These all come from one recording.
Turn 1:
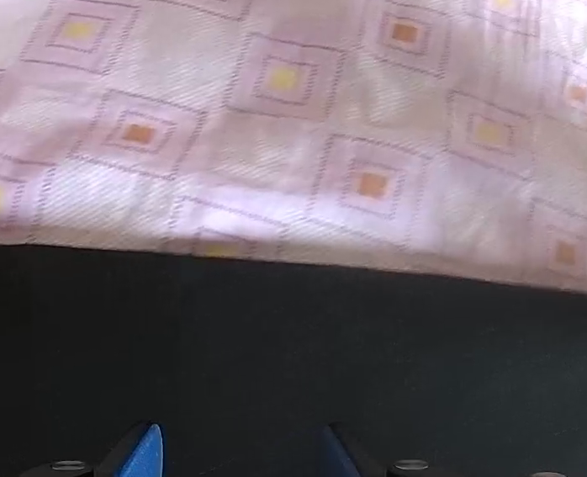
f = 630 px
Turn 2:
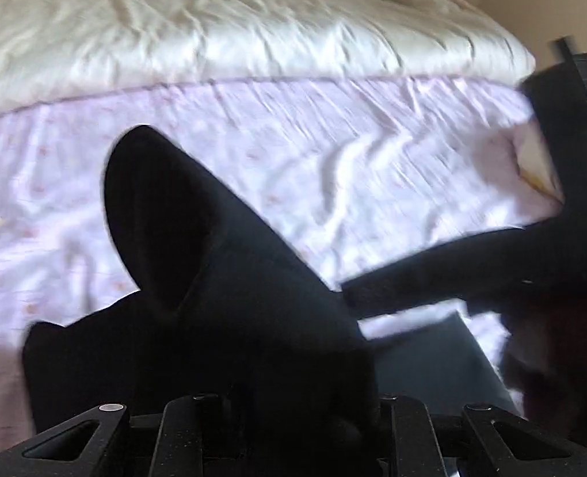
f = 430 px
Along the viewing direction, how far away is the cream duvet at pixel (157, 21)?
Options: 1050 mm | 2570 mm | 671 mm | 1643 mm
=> 671 mm
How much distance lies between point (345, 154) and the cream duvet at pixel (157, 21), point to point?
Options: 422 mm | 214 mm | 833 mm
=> 422 mm
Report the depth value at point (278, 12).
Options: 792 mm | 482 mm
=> 792 mm
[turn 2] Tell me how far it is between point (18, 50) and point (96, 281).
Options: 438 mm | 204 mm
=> 438 mm
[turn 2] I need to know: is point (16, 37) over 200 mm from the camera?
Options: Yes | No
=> Yes
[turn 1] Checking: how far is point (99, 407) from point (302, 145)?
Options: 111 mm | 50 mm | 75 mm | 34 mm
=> 111 mm
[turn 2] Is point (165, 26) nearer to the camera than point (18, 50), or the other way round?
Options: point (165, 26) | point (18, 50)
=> point (18, 50)
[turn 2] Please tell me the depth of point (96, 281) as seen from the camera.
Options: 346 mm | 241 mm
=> 346 mm
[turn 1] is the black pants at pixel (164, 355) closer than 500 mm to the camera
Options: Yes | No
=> Yes
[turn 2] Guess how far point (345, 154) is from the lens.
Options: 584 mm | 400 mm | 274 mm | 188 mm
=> 584 mm
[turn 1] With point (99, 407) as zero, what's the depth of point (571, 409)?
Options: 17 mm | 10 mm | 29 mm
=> 29 mm
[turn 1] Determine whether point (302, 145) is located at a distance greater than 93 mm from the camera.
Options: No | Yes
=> Yes
